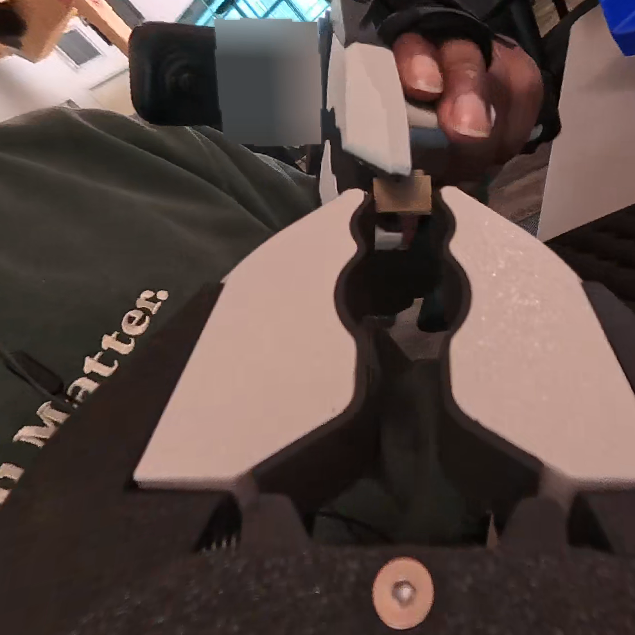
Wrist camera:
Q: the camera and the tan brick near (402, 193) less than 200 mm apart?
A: Yes.
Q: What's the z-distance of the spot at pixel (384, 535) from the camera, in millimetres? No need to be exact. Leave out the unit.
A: 224
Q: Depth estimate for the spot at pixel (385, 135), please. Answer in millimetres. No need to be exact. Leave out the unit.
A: 132
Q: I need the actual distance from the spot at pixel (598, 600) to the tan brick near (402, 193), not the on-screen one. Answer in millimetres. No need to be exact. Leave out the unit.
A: 103
